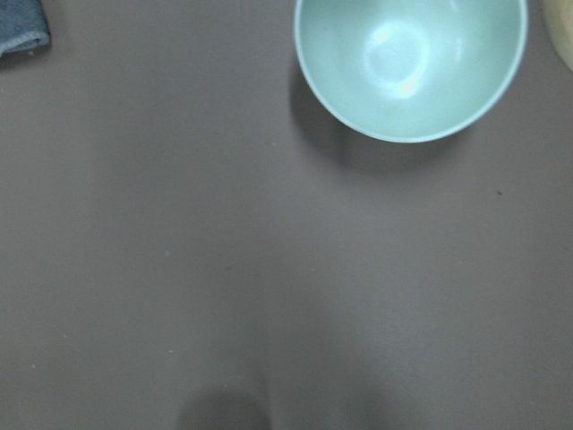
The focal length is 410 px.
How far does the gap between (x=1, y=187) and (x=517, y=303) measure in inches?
16.38

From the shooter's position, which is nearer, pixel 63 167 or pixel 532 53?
pixel 532 53

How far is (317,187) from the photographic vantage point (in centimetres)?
31.7

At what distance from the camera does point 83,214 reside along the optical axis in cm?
32.9

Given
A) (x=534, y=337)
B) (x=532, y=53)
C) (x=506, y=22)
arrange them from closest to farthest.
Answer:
(x=506, y=22) < (x=532, y=53) < (x=534, y=337)

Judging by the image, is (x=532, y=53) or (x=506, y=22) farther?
(x=532, y=53)

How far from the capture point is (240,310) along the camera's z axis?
33.1 centimetres

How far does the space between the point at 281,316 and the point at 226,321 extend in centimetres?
4.4

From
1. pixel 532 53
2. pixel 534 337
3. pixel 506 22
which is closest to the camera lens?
pixel 506 22

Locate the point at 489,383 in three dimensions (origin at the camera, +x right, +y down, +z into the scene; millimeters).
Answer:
(160, 135, 327)

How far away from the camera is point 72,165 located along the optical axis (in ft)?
1.07

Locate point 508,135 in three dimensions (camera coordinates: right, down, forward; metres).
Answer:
(0.163, -0.058, 0.305)

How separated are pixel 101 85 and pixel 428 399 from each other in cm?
35.6

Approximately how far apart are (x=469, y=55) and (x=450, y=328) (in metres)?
0.20

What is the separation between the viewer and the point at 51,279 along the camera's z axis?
1.104ft

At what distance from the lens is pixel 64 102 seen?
1.051 feet

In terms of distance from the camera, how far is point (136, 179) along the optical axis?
0.32m

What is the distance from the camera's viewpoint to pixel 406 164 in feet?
1.02

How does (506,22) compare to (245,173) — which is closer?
(506,22)

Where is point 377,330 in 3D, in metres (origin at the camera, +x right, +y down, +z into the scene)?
(0.071, 0.092, 0.327)

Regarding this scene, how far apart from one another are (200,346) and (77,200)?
153mm

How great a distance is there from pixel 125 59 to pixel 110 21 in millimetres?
30

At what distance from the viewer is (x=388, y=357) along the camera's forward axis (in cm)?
32.9
